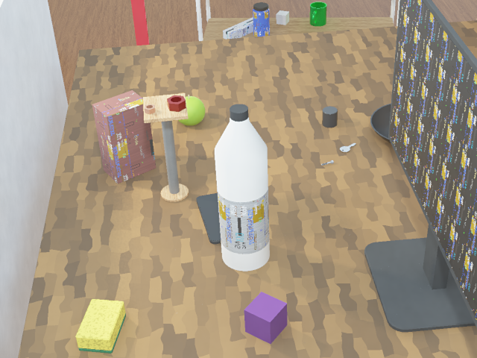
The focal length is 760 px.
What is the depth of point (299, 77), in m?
1.966
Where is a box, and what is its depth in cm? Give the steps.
Pixel: (124, 136)
Edge pixels: (118, 96), (132, 177)
Apparent size = √((132 − 118)² + (177 − 96)²) = 82 px
Actual size ≈ 17.6 cm
Distance = focal length × actual size / apparent size = 760 × 17.6 / 82 = 163.1 cm
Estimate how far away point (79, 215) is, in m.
1.527
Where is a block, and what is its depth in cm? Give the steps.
Pixel: (265, 317)
Edge pixels: (256, 336), (274, 298)
Apparent size = √((274 − 256)² + (336 − 298)²) = 42 px
Actual size ≈ 6.7 cm
Distance = focal length × actual size / apparent size = 760 × 6.7 / 42 = 121.2 cm
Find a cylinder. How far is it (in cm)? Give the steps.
Pixel: (329, 117)
Edge pixels: (329, 107), (329, 127)
Apparent size = 127 − 107 = 20 px
Actual size ≈ 4.8 cm
Distance = focal length × actual size / apparent size = 760 × 4.8 / 20 = 182.4 cm
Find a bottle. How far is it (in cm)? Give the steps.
Pixel: (242, 193)
Edge pixels: (217, 187), (267, 186)
Apparent size = √((267 − 217)² + (187 − 186)²) = 50 px
Actual size ≈ 8.6 cm
Distance = focal length × actual size / apparent size = 760 × 8.6 / 50 = 130.7 cm
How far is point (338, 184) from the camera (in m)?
1.577
